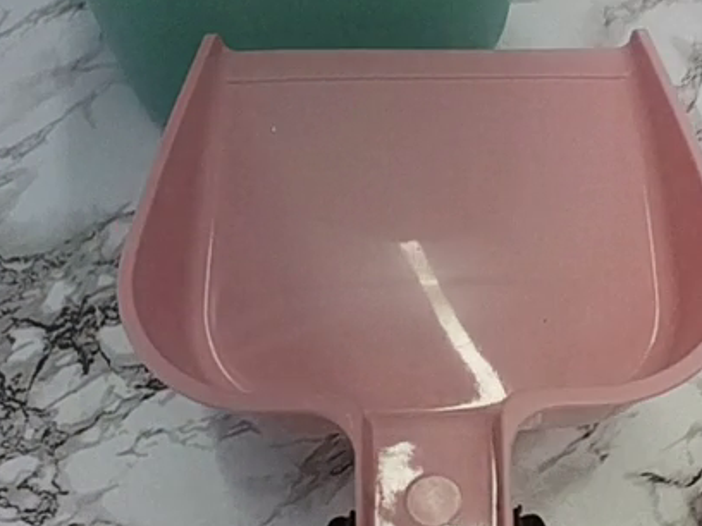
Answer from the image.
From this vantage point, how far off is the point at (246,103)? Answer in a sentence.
The camera sees the point at (246,103) at a depth of 17.2 centimetres.
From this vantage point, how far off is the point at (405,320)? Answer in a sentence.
The camera sees the point at (405,320) at a depth of 13.9 centimetres.
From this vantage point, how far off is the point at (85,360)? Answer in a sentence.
The camera sees the point at (85,360) at a depth of 20.7 centimetres.
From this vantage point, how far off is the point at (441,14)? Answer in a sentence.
The camera sees the point at (441,14) at a depth of 21.4 centimetres.
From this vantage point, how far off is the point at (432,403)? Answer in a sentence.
The camera sees the point at (432,403) at a depth of 12.9 centimetres.
